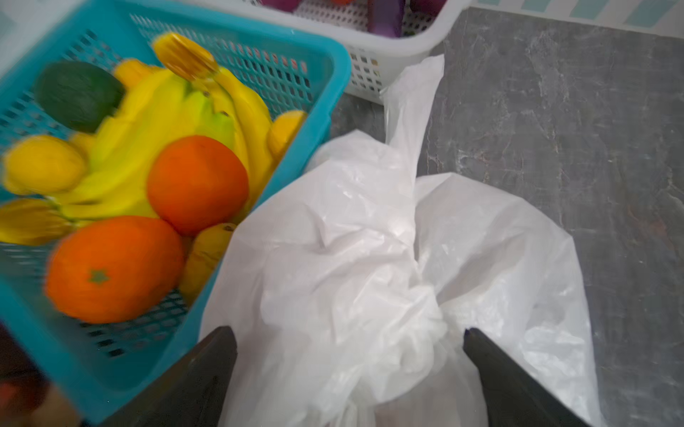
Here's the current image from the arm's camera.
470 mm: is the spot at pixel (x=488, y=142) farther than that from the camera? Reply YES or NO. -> NO.
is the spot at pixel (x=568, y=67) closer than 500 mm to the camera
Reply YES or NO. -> YES.
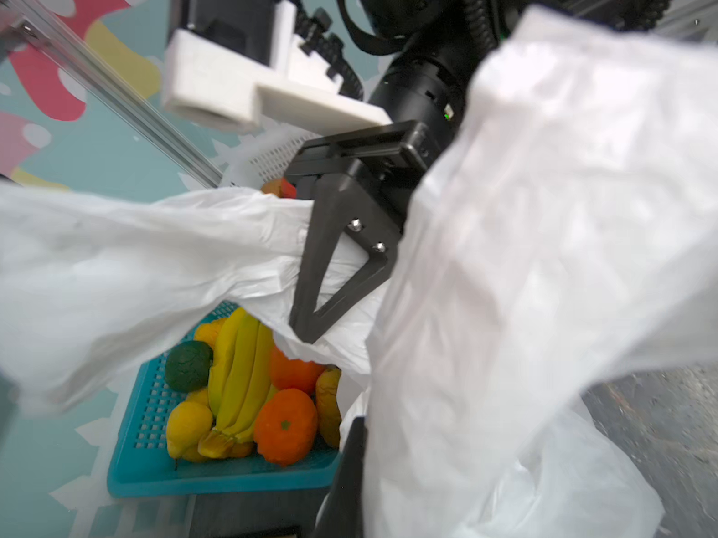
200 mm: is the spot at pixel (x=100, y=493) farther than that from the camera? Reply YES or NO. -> YES.
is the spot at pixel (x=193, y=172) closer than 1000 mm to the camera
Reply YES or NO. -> YES.
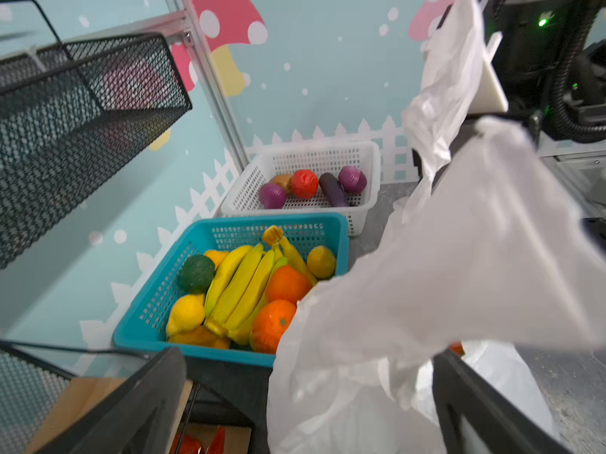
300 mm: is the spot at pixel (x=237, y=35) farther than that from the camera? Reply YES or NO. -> YES.
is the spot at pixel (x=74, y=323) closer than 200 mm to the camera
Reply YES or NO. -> NO.
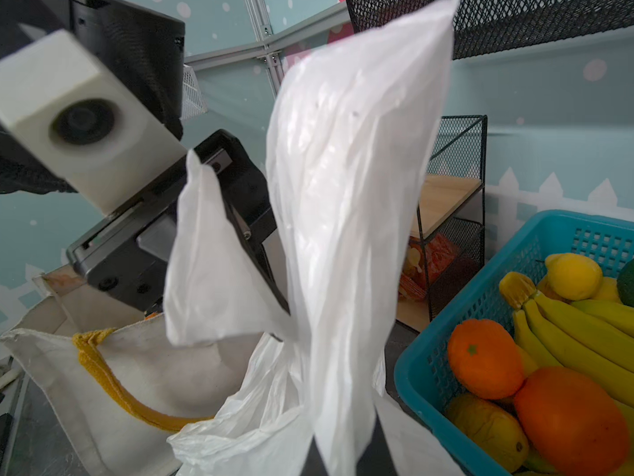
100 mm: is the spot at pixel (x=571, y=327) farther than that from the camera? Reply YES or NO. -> YES.
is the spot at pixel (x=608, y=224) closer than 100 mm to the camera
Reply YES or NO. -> NO.
